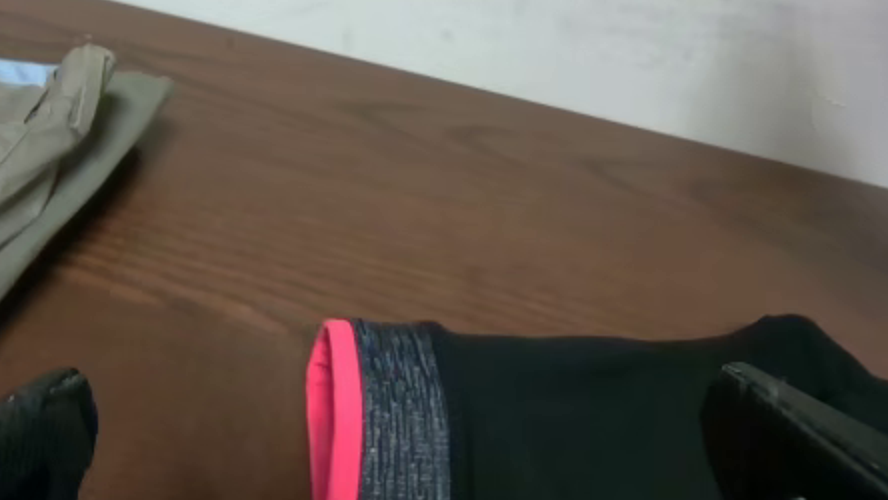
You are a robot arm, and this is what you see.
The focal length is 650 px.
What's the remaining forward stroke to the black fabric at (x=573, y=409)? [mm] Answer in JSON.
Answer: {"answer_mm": 160}
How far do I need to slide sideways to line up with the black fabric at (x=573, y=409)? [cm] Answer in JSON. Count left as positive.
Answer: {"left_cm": -8.2}
